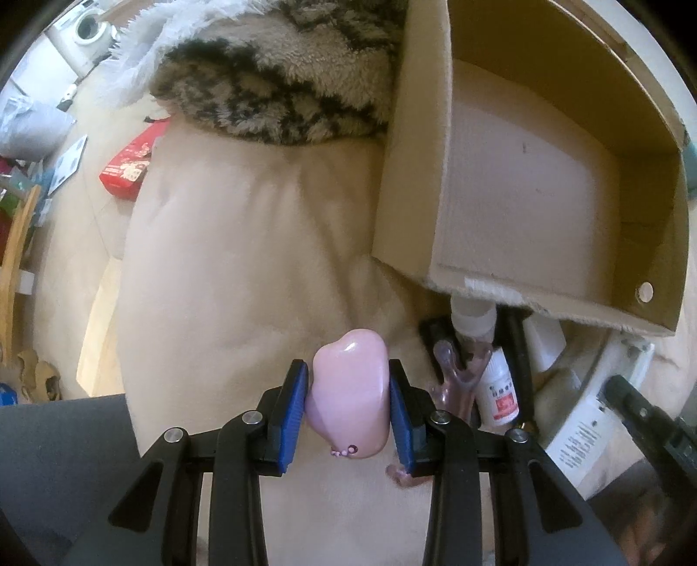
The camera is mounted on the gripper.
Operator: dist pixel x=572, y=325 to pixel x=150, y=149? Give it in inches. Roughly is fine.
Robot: about 39 inches
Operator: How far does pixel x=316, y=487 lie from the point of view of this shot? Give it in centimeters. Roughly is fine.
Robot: about 13 centimeters
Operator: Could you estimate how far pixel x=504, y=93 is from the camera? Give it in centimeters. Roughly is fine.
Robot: about 14 centimeters
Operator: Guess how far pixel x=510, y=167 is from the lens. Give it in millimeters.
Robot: about 155 millimeters
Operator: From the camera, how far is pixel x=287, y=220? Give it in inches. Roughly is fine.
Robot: about 6 inches
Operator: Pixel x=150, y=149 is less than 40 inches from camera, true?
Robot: yes
